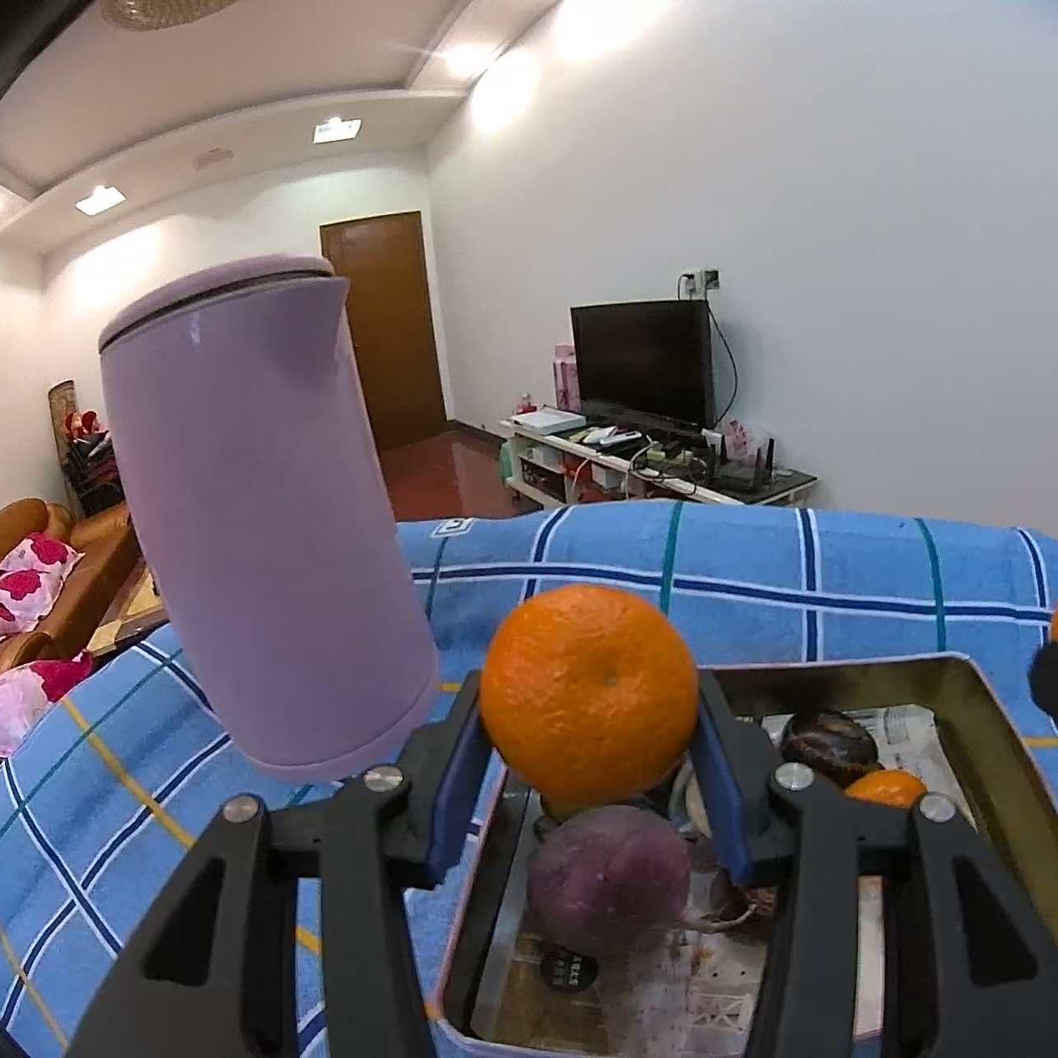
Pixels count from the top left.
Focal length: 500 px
What horizontal direction, left or right, takes the dull purple round fruit at pixel <609, 876> to the tall lilac cylindrical flask in this picture?
Left

i need to know: does the large orange at pixel <587, 681> go farther from the camera or closer to the camera when it's moved to the tall lilac cylindrical flask?
Farther

To get to the large orange at pixel <587, 681>, must the tall lilac cylindrical flask move right or left in the picture?
Right

Say whether the dull purple round fruit at pixel <609, 876> appears up or down from the tall lilac cylindrical flask in the image.
Down

